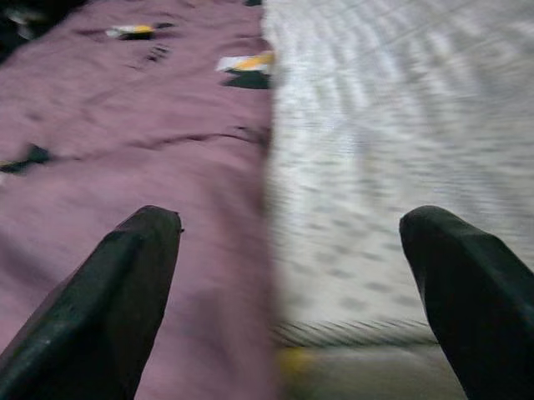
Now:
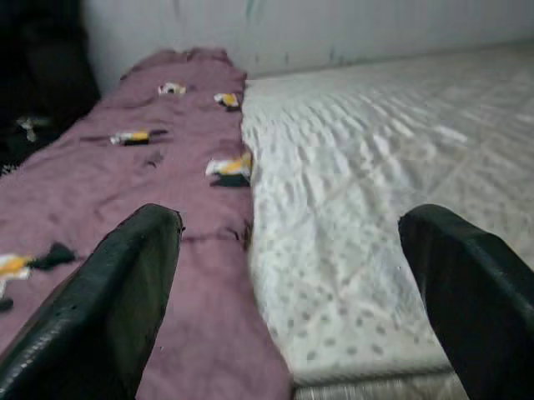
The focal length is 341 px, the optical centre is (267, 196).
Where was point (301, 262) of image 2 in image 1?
[335, 180]
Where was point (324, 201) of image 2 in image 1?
[364, 108]
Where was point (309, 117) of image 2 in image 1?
[343, 12]
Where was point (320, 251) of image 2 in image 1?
[360, 168]
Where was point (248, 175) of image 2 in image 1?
[267, 73]
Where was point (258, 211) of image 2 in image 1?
[279, 117]
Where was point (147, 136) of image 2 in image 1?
[149, 29]
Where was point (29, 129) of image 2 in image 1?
[21, 24]
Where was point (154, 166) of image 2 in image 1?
[156, 61]
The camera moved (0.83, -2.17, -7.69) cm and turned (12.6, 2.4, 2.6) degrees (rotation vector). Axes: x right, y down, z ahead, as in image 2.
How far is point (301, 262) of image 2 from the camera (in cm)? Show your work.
Same point in image 1: (335, 180)
Lens distortion: small
Without the rotation = (335, 180) rotated by (-12.6, -2.4, -2.6) degrees = (322, 253)
Shift in x = 322 - 301 = 21 px
Pixels from centre = 322 - 267 = 55 px
Depth = (focal length * move right - pixels from centre * move ahead) / shift = (341 * 0.83 - 55 * (-7.69)) / 21 = (283.03 - (-422.95)) / 21 = 705.98 / 21 = 33.6 cm
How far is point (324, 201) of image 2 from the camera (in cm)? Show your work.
Same point in image 1: (364, 108)
Lens distortion: small
Without the rotation = (364, 108) rotated by (-12.6, -2.4, -2.6) degrees = (344, 182)
Shift in x = 344 - 324 = 20 px
Pixels from centre = 344 - 267 = 77 px
Depth = (focal length * move right - pixels from centre * move ahead) / shift = (341 * 0.83 - 77 * (-7.69)) / 20 = (283.03 - (-592.13)) / 20 = 875.16 / 20 = 43.8 cm
